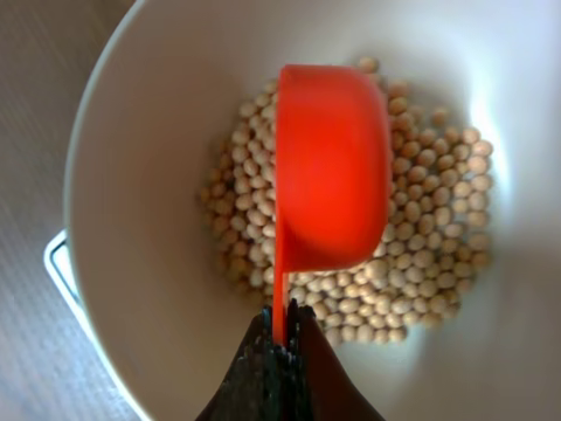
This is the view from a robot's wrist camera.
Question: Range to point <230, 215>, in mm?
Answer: Roughly 154 mm from the viewpoint.

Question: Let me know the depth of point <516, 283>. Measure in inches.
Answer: Close to 5.4 in.

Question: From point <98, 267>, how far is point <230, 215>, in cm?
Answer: Just about 5.7 cm.

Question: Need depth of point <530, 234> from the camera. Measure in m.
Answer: Close to 0.136 m.

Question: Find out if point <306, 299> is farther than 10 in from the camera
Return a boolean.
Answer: False

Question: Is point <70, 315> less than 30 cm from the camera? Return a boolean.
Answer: True

